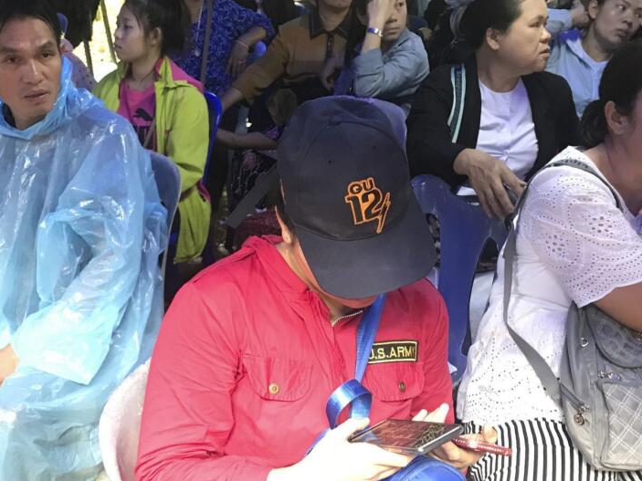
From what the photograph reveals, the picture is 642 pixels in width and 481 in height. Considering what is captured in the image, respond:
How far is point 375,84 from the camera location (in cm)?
386

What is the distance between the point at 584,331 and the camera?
1.87m

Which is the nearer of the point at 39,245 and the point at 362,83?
the point at 39,245

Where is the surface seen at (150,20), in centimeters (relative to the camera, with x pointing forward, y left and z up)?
(348, 74, 95)

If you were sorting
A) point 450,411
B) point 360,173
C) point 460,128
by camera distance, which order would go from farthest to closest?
1. point 460,128
2. point 450,411
3. point 360,173

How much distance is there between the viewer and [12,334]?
2298 mm

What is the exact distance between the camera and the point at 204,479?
1.28m

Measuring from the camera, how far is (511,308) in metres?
2.02

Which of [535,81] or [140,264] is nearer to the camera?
[140,264]

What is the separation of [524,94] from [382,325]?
5.46ft

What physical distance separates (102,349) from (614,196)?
137 cm

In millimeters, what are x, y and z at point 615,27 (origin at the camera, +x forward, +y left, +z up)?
(3773, -1365, 986)

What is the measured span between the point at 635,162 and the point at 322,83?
2.66 metres

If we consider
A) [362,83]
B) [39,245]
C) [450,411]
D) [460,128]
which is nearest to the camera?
[450,411]

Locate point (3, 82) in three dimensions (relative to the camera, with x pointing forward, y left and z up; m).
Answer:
(2.34, 0.93, 0.46)

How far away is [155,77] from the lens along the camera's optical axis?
350 cm

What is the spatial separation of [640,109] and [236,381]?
1.21 meters

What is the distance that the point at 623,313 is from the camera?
5.98 ft

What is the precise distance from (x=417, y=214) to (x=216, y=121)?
2107 mm

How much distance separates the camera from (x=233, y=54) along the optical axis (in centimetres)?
470

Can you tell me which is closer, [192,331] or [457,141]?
[192,331]

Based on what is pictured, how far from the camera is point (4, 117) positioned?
7.84 ft

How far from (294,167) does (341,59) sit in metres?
3.17
